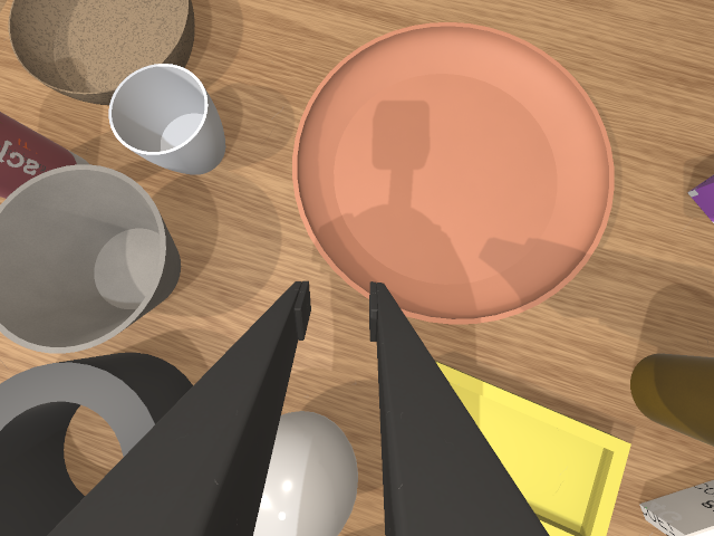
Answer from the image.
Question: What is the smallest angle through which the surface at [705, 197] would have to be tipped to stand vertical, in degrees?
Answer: Approximately 0°.

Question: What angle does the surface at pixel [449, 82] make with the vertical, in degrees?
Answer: Approximately 90°.

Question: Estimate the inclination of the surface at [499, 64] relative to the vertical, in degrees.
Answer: Approximately 63°.

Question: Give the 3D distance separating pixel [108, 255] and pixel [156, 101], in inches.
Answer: Approximately 4 inches.

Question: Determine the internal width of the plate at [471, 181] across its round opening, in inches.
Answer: Approximately 8 inches.

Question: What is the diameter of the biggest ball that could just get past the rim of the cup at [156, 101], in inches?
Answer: Approximately 2 inches.

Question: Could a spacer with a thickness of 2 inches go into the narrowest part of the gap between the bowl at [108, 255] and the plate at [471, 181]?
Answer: Yes.

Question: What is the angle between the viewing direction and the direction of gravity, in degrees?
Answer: Approximately 9°.

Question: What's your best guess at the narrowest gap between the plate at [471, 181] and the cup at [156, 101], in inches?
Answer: Approximately 2 inches.

